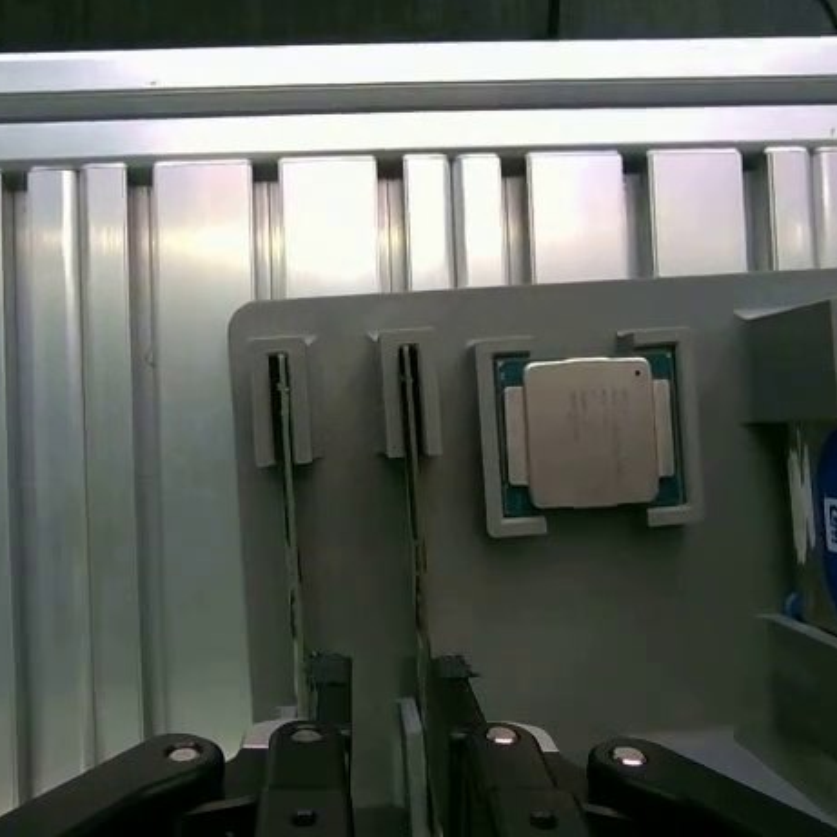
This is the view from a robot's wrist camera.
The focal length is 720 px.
The silver processor chip: how wide (centimeters)? Format: JSON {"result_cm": 3.8}
Range to the silver processor chip (centimeters)? Format: JSON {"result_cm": 20.6}
